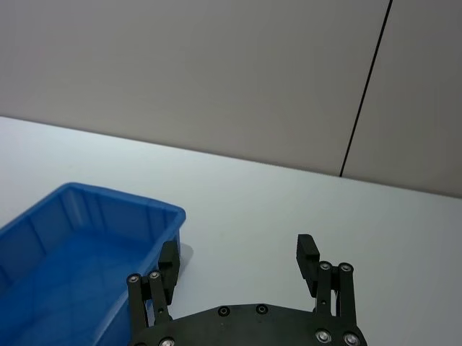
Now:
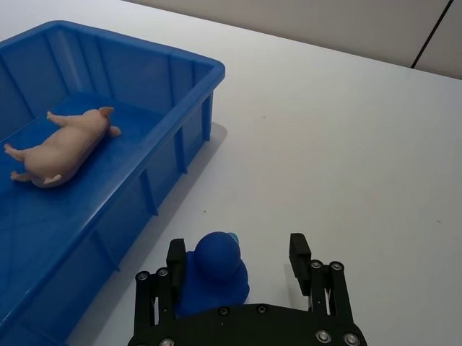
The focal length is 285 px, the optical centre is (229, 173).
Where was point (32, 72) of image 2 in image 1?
[49, 222]
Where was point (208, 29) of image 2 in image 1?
[181, 158]
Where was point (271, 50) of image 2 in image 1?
[230, 171]
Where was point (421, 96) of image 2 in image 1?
[343, 201]
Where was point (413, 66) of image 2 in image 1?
[341, 175]
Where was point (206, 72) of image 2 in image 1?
[174, 217]
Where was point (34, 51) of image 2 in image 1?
[51, 208]
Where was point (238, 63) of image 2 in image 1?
[203, 186]
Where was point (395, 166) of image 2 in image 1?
hidden
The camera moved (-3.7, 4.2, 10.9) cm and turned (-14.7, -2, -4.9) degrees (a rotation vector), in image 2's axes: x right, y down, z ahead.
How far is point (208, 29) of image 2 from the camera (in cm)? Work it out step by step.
Same point in image 1: (181, 158)
Lens distortion: small
With the camera's turn undone = (181, 158) rotated by (14.7, 2, 4.9) degrees = (194, 78)
Parallax in y = 78 - 29 = 49 px
Pixels from centre = 78 - 173 = -95 px
Depth = (focal length * move down - pixels from centre * move ahead) / parallax = (285 * 4.2 - (-95) * 10.9) / 49 = (1197 - (-1035.5)) / 49 = 2232.5 / 49 = 45.6 cm
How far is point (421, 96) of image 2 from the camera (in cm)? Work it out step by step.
Same point in image 1: (343, 201)
Lens distortion: small
With the camera's turn undone = (343, 201) rotated by (14.7, 2, 4.9) degrees = (355, 138)
Parallax in x = 355 - 421 = -66 px
Pixels from centre = 355 - 229 = 126 px
Depth = (focal length * move right - pixels from centre * move ahead) / parallax = (285 * (-3.7) - 126 * 10.9) / (-66) = (-1054.5 - 1373.4) / (-66) = -2427.9 / (-66) = 36.8 cm
